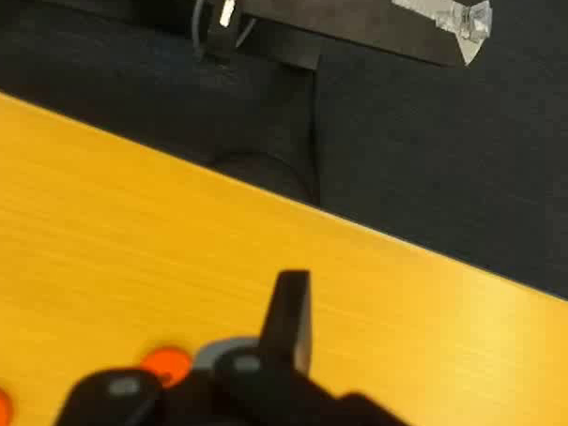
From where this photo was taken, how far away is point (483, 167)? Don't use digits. One hundred fifty-one centimetres
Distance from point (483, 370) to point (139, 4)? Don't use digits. One hundred eight centimetres
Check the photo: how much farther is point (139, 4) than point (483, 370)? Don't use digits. Eighty-six centimetres
